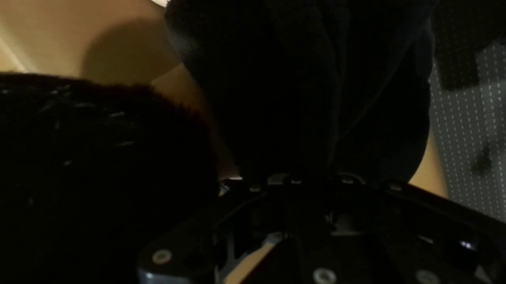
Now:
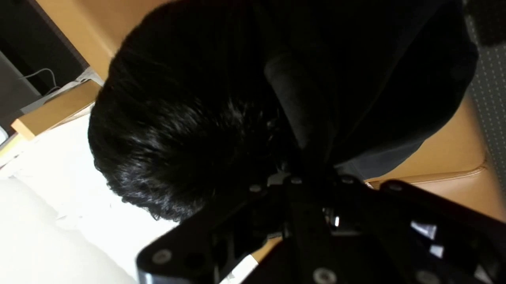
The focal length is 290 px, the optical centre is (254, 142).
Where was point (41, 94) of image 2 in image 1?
out of view
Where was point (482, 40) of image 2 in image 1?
[444, 83]
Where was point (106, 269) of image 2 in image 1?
out of view
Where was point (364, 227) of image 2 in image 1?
on the gripper
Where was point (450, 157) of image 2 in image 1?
hidden
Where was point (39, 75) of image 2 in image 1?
out of view
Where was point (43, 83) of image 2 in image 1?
out of view
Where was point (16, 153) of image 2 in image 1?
out of view
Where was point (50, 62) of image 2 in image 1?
out of view
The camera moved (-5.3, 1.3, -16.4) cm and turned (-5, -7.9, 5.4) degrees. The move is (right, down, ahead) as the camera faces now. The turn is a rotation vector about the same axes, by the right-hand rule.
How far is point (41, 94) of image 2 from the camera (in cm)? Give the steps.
In image 1: out of view, so can't triangulate
Estimated depth ~ 231.0 cm
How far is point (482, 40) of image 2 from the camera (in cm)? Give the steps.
In image 1: (444, 83)
Lens distortion: small
Corrected for the turn = (444, 83) rotated by (5, 7.9, -5.4) degrees = (505, 26)
Parallax in x = 505 - 482 = 23 px
Pixels from centre = 505 - 254 = 251 px
Depth = (focal length * move right - pixels from centre * move ahead) / parallax = (290 * (-5.3) - 251 * (-16.4)) / 23 = (-1537 - (-4116.4)) / 23 = 2579.4 / 23 = 112.1 cm
